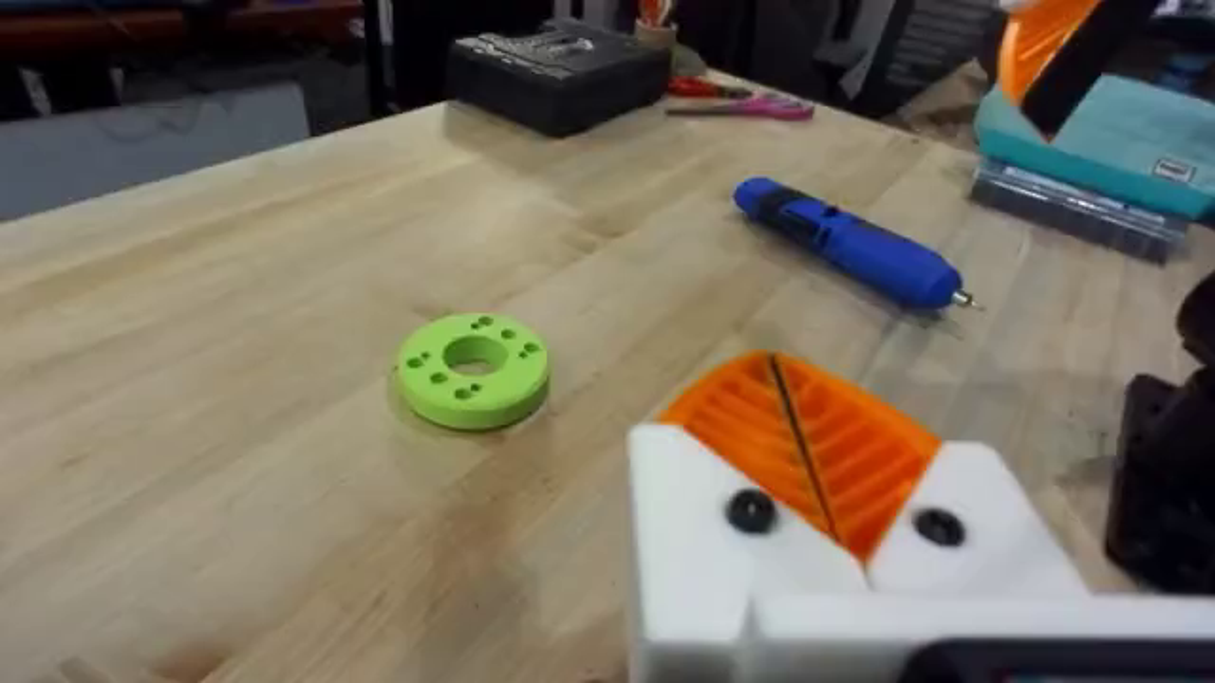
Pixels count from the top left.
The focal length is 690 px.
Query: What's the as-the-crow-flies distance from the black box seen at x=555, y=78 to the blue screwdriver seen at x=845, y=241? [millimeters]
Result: 341 mm
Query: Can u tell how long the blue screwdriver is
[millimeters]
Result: 212 mm
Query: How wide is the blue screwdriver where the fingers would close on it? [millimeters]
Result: 43 mm
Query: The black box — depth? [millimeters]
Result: 700 mm
